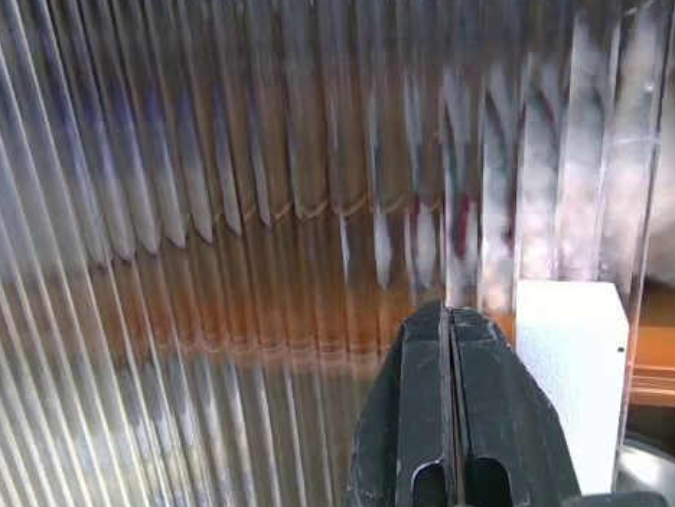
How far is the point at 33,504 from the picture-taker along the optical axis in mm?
225

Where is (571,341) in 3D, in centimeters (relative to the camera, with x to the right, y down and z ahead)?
(4.8, 1.8, 11.2)

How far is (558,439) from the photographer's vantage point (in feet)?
0.24

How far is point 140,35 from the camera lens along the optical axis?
151 millimetres

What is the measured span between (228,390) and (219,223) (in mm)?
55

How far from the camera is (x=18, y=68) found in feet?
0.56

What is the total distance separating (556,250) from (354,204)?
55mm

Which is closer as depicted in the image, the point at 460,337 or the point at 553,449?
the point at 553,449

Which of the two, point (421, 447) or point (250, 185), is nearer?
point (421, 447)

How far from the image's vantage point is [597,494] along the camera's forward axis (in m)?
0.06

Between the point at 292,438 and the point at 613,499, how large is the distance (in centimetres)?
13.3

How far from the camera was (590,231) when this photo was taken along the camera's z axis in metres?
0.12

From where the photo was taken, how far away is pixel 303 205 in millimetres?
155

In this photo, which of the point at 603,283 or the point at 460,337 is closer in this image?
the point at 460,337

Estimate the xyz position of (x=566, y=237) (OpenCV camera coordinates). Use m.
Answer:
(0.052, -0.004, 0.126)

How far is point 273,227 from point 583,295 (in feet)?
0.27

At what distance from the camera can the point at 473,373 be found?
85mm
